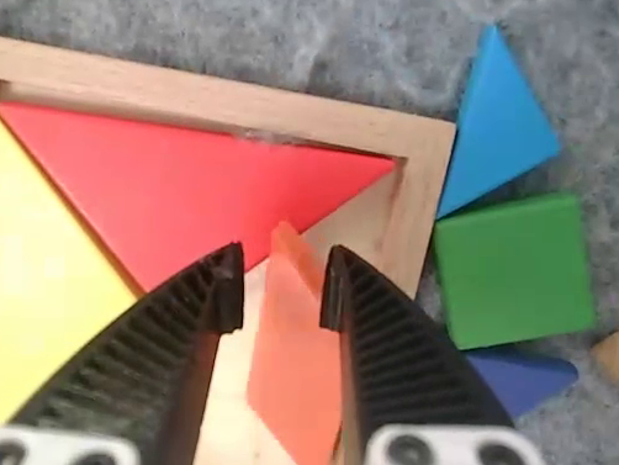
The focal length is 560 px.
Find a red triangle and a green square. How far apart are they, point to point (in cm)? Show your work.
Red triangle: at (180, 180), depth ≈ 13.7 cm
Green square: at (513, 267), depth ≈ 14.3 cm
Offset across the image ≈ 8.7 cm
Depth offset = 14.3 − 13.7 = 0.6 cm
Distance = √(offset across the image² + depth offset²) = √(8.7² + 0.6²) = 8.7 cm
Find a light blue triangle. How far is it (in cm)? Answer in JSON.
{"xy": [495, 125], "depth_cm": 13.7}
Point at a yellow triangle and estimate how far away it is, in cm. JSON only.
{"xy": [14, 285], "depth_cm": 14.2}
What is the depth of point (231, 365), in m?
0.154
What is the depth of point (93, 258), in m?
0.140
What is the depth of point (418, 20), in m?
0.140
